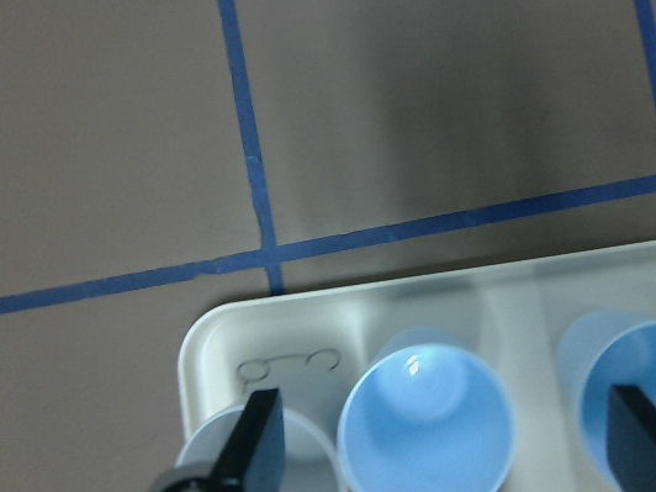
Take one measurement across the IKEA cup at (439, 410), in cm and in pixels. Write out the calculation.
True size ≈ 7.7 cm
Edges: (343, 410), (512, 410)
Apparent size = 512 − 343 = 169 px
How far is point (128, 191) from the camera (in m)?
0.323
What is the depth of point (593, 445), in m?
0.255
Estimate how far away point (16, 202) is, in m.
0.323
